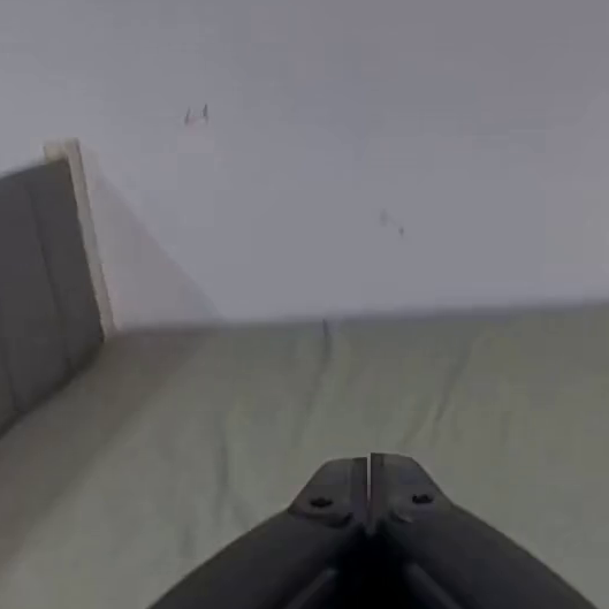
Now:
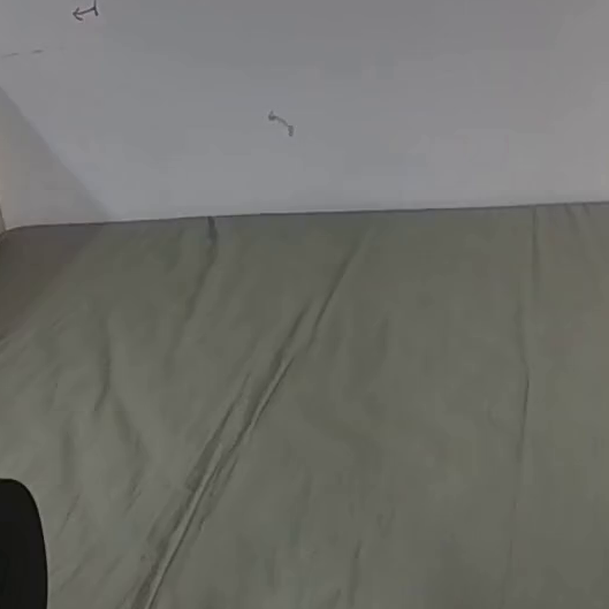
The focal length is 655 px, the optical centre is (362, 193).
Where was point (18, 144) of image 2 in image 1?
[130, 245]
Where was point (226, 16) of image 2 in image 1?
[334, 119]
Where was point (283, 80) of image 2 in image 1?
[393, 180]
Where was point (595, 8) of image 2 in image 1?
out of view
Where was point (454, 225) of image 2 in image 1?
[567, 319]
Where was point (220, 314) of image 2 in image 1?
[338, 414]
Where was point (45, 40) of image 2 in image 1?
[156, 145]
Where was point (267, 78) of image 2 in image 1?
[377, 180]
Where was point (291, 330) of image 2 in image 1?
[411, 429]
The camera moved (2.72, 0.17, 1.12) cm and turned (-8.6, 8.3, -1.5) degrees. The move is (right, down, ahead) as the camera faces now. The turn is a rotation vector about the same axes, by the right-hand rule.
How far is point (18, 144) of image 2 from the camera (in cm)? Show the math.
Match in image 1: (130, 245)
Lens distortion: too large to triangulate
Estimated depth ~ 113.6 cm
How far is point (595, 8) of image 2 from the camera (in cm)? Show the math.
Match in image 1: out of view, so can't triangulate
Estimated depth ~ 105.3 cm
